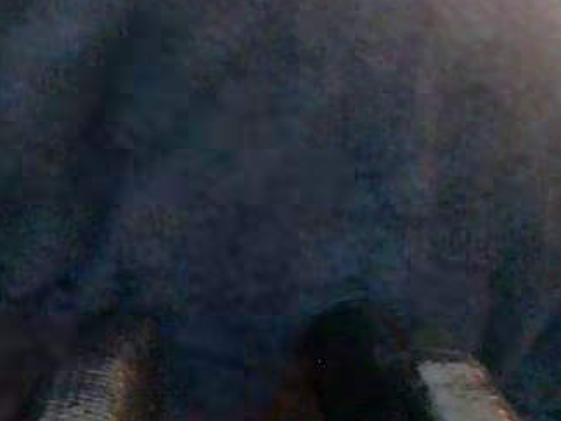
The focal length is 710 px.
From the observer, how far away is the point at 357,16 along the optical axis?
0.321 ft

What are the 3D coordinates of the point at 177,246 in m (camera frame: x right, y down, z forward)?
(-0.014, 0.005, 0.097)

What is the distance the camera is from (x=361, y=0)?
0.098m

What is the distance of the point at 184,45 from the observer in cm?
9.1

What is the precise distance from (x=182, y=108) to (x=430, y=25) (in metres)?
0.037

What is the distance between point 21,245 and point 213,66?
0.035 meters

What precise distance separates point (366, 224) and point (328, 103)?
0.060 ft

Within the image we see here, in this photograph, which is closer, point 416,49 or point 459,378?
point 459,378

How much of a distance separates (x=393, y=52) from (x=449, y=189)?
0.071 feet

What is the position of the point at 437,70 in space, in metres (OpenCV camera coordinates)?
(0.022, -0.019, 0.103)

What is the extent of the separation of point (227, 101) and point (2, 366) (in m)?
0.056

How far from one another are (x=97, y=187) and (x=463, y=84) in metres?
0.054

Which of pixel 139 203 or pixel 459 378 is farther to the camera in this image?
pixel 139 203

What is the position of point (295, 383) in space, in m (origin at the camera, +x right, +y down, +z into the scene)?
(0.002, 0.027, 0.110)

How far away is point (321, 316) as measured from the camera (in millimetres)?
105

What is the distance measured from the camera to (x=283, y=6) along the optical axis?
9.4cm

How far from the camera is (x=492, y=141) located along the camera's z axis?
0.357ft

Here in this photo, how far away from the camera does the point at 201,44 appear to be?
0.301 feet

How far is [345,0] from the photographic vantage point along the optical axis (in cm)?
9.7

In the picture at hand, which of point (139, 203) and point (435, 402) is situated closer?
point (435, 402)

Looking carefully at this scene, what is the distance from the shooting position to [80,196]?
0.093m
